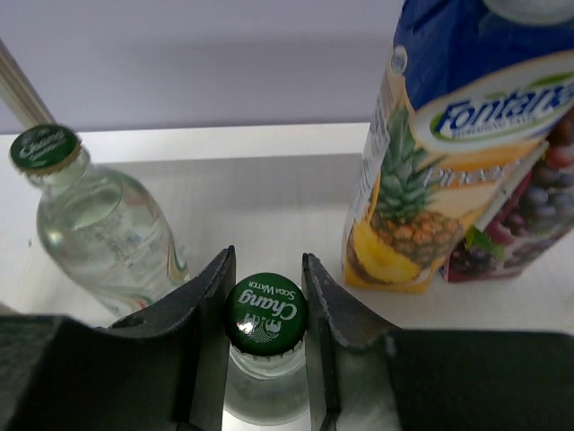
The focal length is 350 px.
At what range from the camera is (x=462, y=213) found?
7.36 inches

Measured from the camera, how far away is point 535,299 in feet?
0.95

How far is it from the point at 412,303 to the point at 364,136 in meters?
0.26

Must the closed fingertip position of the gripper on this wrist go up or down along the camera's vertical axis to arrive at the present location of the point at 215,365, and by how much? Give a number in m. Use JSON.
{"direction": "down", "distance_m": 0.019}

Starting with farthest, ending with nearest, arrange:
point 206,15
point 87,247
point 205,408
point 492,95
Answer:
point 206,15 > point 87,247 > point 492,95 > point 205,408

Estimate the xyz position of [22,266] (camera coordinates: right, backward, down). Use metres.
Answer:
(-0.279, -0.369, 0.051)

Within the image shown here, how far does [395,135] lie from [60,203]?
0.16 meters

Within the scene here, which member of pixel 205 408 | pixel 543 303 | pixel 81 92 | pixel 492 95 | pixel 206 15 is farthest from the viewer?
pixel 81 92

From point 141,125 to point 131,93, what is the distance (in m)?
0.05

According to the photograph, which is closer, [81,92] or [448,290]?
[448,290]

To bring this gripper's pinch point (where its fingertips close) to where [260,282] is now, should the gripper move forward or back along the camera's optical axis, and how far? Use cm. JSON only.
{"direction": "back", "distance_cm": 4.0}

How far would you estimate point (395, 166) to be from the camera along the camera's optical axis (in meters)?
0.18

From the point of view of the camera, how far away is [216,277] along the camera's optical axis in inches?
4.24

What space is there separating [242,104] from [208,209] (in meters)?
0.19

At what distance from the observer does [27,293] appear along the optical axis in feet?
0.94

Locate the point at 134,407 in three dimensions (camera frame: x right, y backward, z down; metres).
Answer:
(-0.021, -0.049, 0.027)

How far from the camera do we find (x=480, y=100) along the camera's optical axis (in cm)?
13.1

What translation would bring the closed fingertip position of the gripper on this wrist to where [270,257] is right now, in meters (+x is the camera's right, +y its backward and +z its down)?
(-0.007, -0.159, 0.017)

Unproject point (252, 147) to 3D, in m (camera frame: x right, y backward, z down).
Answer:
(-0.044, -0.462, -0.092)

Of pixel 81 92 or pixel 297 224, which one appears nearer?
pixel 297 224

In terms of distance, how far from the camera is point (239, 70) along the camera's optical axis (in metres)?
0.42

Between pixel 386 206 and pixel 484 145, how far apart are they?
0.06 metres

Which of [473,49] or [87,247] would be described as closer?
[473,49]

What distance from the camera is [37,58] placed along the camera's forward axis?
393 millimetres

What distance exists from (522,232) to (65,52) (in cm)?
47.3

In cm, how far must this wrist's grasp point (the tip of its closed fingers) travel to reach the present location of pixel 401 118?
8.7

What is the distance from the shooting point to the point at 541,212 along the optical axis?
0.21m
